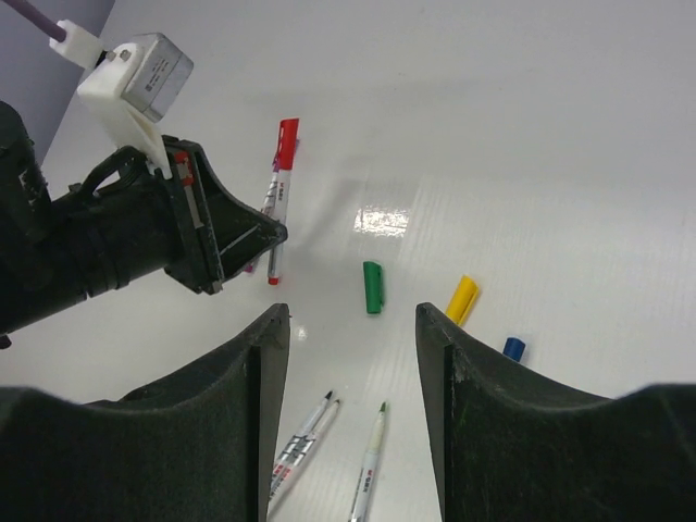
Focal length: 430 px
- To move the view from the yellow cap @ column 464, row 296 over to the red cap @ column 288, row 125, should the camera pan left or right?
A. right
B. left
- B
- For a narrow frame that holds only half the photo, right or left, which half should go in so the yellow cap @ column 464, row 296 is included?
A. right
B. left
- A
